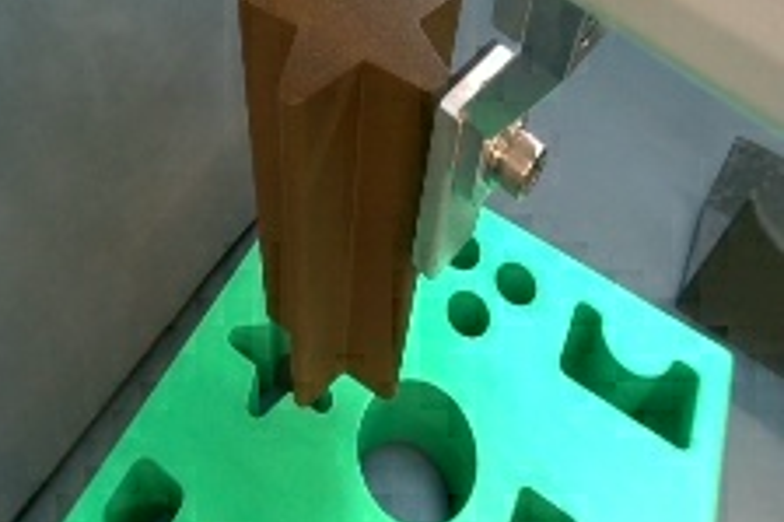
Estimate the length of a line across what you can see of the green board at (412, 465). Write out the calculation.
Actual size ≈ 26.8 cm
Opposite edges: (103, 465), (719, 465)
Apparent size = 719 - 103 = 616 px
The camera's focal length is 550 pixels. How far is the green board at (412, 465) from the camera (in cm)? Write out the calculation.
Depth = focal length × actual size / apparent size = 550 × 26.8 / 616 = 23.9 cm
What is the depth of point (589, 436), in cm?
24.5
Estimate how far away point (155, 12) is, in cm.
31.3
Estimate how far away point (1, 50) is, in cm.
26.1
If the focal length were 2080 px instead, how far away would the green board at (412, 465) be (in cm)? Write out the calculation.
Depth = focal length × actual size / apparent size = 2080 × 26.8 / 616 = 90.5 cm
